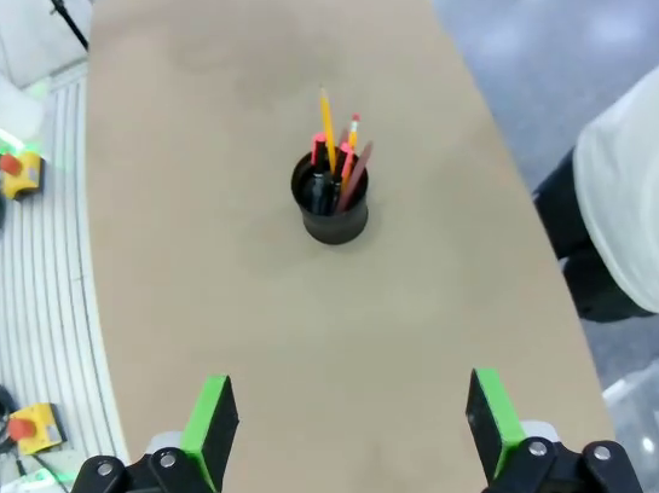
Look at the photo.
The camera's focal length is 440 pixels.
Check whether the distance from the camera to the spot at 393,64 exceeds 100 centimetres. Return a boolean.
false
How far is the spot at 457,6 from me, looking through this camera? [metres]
Estimated at 1.815 metres.
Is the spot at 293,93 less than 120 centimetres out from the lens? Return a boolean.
true
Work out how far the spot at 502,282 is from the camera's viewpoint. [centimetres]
Approximately 50.8 centimetres.
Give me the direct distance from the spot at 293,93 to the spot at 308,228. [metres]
Looks like 0.219 metres.
